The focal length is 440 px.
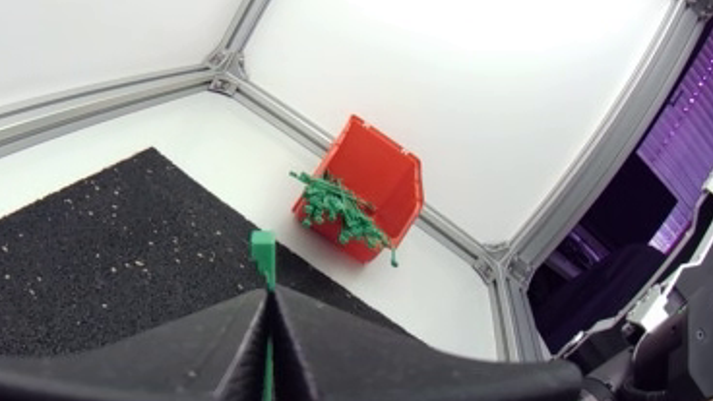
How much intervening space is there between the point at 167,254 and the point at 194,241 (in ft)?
0.141

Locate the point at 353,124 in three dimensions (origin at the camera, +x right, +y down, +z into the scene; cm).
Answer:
(-0.3, -12.4, 71.7)

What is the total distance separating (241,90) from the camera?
2.715 feet

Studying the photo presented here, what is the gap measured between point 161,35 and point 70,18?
0.713ft

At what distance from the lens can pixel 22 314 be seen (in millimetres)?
241

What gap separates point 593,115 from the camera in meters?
0.775

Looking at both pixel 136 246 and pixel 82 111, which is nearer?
pixel 136 246

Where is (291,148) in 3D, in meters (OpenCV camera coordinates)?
(-0.119, -0.097, 0.803)

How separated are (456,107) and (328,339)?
31.34 inches

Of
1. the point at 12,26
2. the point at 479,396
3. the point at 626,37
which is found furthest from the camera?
the point at 626,37

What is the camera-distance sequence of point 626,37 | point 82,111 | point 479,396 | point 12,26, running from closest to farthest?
point 479,396 → point 12,26 → point 82,111 → point 626,37

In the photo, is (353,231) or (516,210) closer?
(353,231)

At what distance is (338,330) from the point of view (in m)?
0.071

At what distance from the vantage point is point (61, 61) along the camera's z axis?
0.414 meters

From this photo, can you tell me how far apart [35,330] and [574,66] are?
2.938ft

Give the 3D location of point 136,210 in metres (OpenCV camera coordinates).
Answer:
(-0.223, 0.012, 0.408)

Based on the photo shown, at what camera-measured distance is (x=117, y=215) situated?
38.4 cm

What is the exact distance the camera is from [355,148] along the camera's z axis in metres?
0.737

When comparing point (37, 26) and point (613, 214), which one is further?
point (613, 214)

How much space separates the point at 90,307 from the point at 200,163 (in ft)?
1.045

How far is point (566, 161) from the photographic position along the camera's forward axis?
81.5 cm

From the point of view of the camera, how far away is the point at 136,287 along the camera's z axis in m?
0.336

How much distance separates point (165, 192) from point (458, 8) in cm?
60.7
